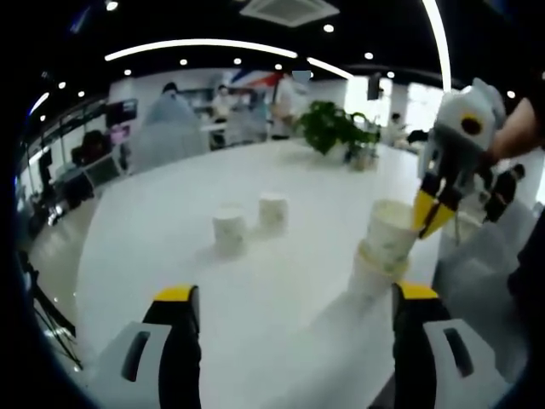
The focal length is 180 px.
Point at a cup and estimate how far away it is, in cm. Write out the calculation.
Position in the image: (273, 204)
Endpoints: (273, 193), (273, 231)
Size in pixels = 231 - 193 = 38 px
Physical size ~ 7.6 cm
Depth = focal length * physical size / size in pixels = 180 * 7.6 / 38 = 36.0 cm
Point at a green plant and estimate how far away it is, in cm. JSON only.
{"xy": [326, 123], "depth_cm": 68.3}
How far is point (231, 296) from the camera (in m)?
0.25
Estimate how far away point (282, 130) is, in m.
1.51
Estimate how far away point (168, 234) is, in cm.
35.1
